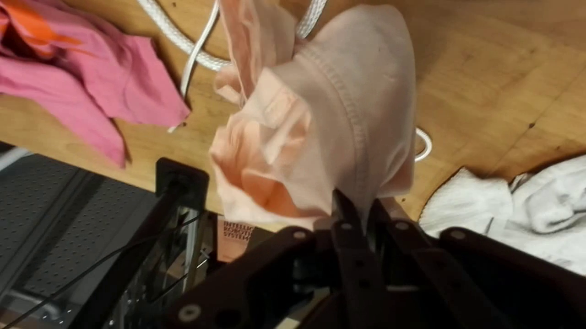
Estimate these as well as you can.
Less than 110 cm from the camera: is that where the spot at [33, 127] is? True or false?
True
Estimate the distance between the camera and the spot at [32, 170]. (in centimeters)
106.8 cm
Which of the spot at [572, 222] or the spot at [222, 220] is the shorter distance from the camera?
The spot at [572, 222]
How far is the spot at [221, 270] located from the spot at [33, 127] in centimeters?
53.0 cm
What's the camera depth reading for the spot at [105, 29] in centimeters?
35.1 cm
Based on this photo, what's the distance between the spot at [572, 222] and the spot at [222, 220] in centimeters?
87.9 cm
